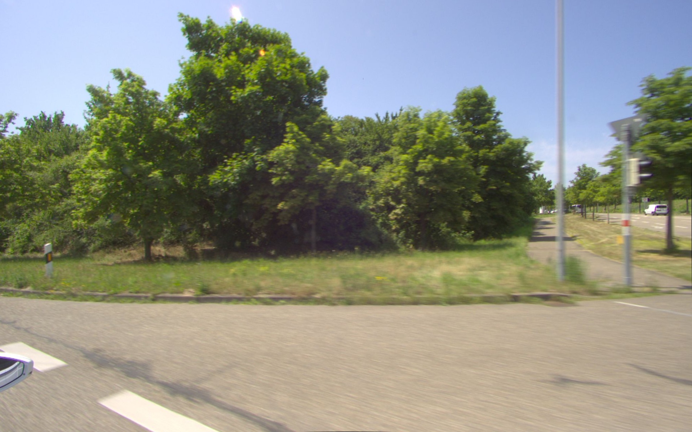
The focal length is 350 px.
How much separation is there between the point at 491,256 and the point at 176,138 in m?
14.4

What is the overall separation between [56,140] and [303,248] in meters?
32.5

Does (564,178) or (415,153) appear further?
(415,153)

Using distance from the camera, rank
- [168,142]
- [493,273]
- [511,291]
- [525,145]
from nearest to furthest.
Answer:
1. [511,291]
2. [493,273]
3. [168,142]
4. [525,145]

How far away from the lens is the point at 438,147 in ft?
58.3

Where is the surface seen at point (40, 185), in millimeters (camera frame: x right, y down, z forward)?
(-16561, -1946, 19146)

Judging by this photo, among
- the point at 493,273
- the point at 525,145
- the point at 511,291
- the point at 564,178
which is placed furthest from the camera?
the point at 525,145

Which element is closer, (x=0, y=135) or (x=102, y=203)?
(x=102, y=203)

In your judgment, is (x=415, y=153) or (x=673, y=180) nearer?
(x=673, y=180)

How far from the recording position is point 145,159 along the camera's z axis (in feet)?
48.9

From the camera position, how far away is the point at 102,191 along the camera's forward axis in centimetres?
1441

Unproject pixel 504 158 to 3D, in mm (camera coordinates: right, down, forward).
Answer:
(10521, -4120, 23563)

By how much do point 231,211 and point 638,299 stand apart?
1370 centimetres

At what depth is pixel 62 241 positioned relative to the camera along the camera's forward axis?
64.7 ft

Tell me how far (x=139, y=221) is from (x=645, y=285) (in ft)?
54.4

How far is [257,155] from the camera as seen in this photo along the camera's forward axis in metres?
14.6

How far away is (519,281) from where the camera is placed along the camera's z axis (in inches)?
312

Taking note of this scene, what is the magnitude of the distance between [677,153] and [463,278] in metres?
10.4

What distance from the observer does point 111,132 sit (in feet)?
42.2

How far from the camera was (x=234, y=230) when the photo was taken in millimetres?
18530

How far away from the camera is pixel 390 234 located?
64.7 ft

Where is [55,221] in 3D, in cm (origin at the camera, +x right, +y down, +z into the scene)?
(-1692, -7, 2059)

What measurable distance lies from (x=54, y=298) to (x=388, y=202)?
15.2m
